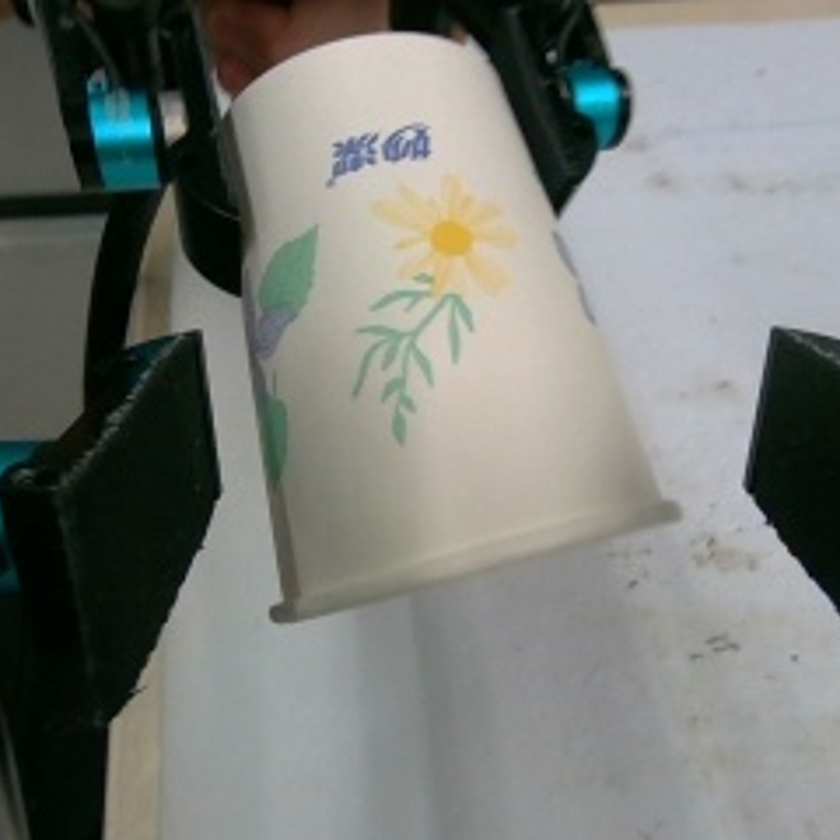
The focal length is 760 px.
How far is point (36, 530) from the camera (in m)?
0.07
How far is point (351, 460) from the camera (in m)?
0.10
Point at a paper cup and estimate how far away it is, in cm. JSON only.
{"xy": [456, 456], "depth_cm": 9.1}
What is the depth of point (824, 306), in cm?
32.5
